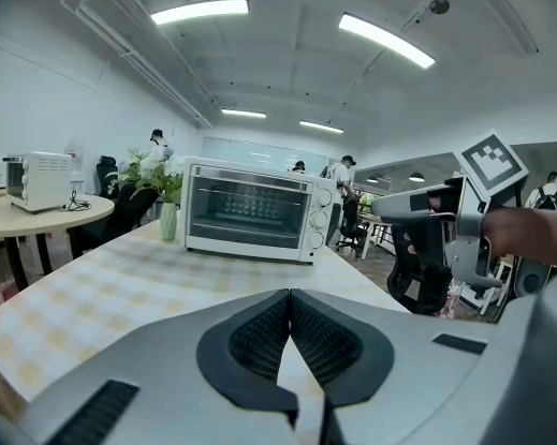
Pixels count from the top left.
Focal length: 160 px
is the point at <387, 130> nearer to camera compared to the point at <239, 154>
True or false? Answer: True.
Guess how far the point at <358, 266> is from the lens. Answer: Along the camera's viewing axis, the point at <358, 266> is 2.63 metres out.
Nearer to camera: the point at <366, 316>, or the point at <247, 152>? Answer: Out of the point at <366, 316> and the point at <247, 152>, closest to the camera is the point at <366, 316>.
